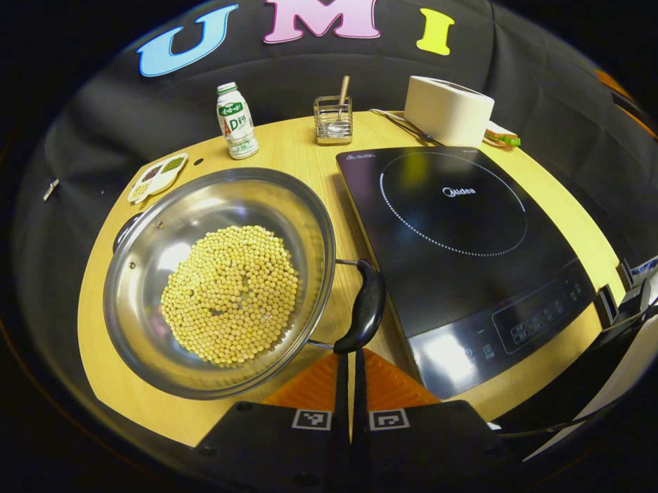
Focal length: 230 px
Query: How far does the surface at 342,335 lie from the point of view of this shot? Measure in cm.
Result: 19.7
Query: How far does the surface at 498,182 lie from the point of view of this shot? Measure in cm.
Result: 24.0
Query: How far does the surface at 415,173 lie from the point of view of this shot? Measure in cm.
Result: 25.9
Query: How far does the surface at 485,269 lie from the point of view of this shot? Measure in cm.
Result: 17.0
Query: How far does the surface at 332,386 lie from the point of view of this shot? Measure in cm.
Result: 9.0
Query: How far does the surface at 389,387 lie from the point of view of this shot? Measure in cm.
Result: 8.6
